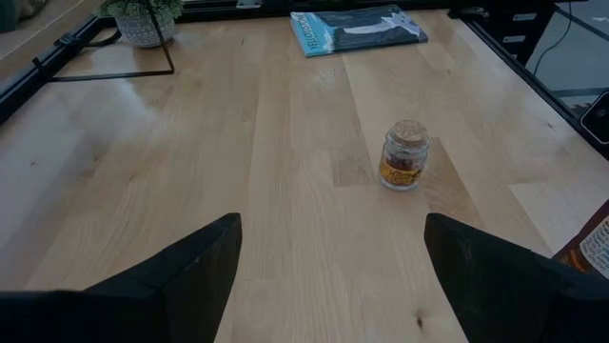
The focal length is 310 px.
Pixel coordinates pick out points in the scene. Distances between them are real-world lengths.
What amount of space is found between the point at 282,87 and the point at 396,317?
0.33 metres

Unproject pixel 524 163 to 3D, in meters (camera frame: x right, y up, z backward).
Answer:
(0.225, 0.012, -0.315)

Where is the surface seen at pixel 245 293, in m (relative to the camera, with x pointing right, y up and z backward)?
(-0.046, -0.089, -0.231)

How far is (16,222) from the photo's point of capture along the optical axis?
28.5cm

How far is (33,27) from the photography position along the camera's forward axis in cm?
24.4

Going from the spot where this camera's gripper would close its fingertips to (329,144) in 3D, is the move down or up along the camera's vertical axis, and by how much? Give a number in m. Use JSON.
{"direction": "up", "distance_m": 0.053}

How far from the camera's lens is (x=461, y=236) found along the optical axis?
86 millimetres

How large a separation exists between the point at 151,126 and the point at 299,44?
28.6cm

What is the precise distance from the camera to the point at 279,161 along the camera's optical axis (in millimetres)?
330

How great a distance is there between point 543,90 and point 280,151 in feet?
1.17

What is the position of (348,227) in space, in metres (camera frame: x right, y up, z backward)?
(0.037, -0.045, -0.269)

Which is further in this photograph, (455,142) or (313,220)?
(455,142)

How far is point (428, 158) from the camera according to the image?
1.065 ft

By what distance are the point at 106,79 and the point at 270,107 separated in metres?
0.28

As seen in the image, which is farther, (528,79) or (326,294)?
(528,79)

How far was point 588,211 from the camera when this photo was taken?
0.891ft

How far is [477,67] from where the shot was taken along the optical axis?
1.499ft

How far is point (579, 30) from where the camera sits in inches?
92.89

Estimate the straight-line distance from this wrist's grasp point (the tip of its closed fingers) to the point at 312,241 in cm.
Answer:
15.5

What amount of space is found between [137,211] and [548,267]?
1.011 ft

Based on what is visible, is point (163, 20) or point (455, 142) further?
point (163, 20)

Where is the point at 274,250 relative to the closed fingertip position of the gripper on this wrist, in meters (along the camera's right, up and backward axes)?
(-0.037, -0.043, -0.146)

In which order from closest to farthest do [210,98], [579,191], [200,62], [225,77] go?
[579,191] < [210,98] < [225,77] < [200,62]

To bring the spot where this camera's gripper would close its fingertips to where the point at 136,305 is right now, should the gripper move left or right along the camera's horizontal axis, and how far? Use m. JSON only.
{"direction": "left", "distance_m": 0.040}

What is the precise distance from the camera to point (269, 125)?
0.37 meters

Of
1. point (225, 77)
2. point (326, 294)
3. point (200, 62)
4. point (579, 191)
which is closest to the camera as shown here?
point (326, 294)

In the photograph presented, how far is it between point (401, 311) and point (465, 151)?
0.20 m
